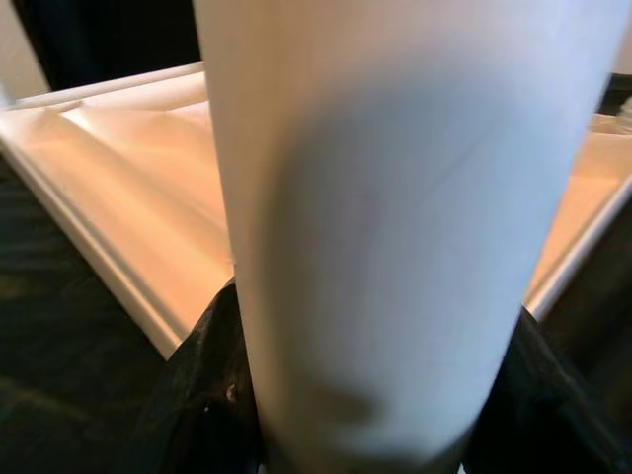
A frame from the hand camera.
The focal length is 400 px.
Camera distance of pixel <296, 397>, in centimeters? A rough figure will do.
It's 6cm away.
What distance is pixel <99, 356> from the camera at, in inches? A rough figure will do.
7in.
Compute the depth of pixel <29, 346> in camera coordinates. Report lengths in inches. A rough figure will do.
Approximately 7in.
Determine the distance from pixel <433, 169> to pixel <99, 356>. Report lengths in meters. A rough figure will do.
Looks like 0.18m.
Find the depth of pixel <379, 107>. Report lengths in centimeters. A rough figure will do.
It's 4cm away.
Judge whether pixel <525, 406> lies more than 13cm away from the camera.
no
